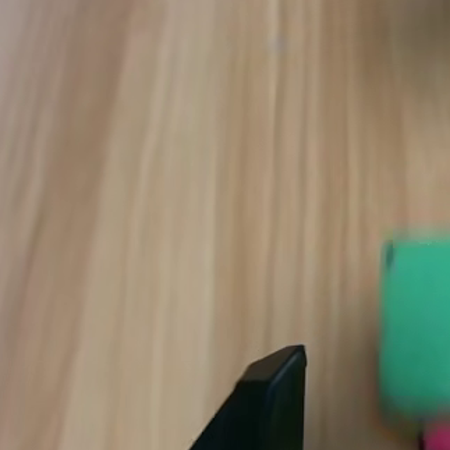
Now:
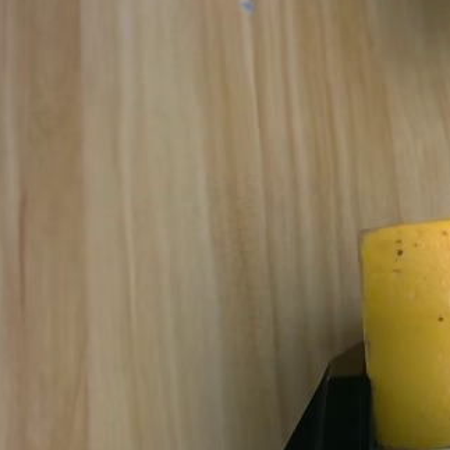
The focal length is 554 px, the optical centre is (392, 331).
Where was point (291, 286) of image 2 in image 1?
[289, 305]
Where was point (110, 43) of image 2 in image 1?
[142, 80]
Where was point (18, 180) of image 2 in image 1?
[37, 198]
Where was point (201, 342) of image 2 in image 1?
[189, 359]
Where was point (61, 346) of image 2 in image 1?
[49, 358]
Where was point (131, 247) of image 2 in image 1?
[133, 263]
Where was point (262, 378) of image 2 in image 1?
hidden
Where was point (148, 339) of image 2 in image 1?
[136, 354]
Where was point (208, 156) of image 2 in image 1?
[220, 180]
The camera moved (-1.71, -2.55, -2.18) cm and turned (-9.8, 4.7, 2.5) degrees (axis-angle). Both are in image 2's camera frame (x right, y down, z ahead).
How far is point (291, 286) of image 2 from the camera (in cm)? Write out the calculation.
Same point in image 1: (289, 305)
Lens distortion: small
With the camera's turn undone = (289, 305) rotated by (9.8, -4.7, -2.5) degrees = (235, 213)
Shift in y = 213 - 286 = -73 px
Pixels from centre = 213 - 331 = -118 px
Depth = (focal length × move down - pixels from centre × move ahead) / shift = (554 × (-2.55) - (-118) × (-2.18)) / (-73) = (-1412.7 - 257.24) / (-73) = -1669.94 / (-73) = 22.9 cm
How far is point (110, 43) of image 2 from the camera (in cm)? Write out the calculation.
Same point in image 1: (142, 80)
Lens distortion: small
With the camera's turn undone = (142, 80) rotated by (9.8, -4.7, -2.5) degrees = (41, -46)
Shift in y = -46 - 43 = -89 px
Pixels from centre = -46 - 331 = -377 px
Depth = (focal length × move down - pixels from centre × move ahead) / shift = (554 × (-2.55) - (-377) × (-2.18)) / (-89) = (-1412.7 - 821.86) / (-89) = -2234.56 / (-89) = 25.1 cm
